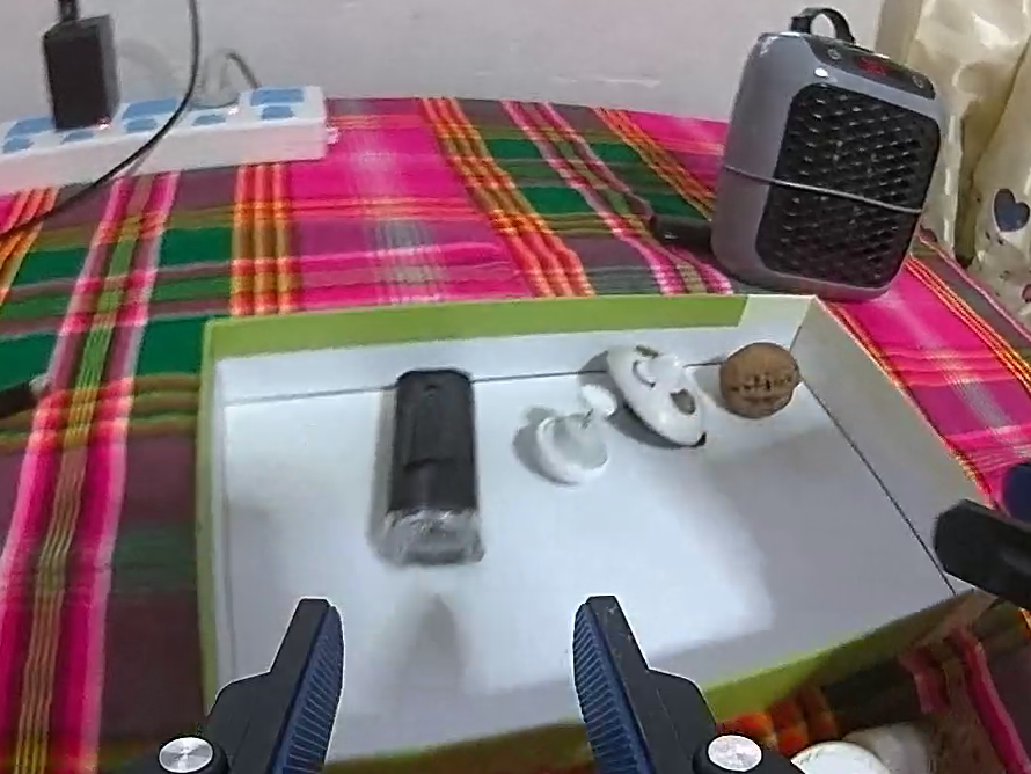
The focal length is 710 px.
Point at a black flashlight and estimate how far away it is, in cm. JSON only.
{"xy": [429, 464], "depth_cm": 19.8}
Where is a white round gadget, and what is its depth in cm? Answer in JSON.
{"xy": [658, 400], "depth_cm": 23.1}
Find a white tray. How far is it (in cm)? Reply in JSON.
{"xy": [688, 575], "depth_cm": 20.5}
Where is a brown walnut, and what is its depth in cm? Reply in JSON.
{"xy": [760, 377], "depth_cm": 24.5}
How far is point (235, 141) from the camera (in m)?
0.373
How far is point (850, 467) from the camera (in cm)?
24.6
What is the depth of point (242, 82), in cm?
45.1
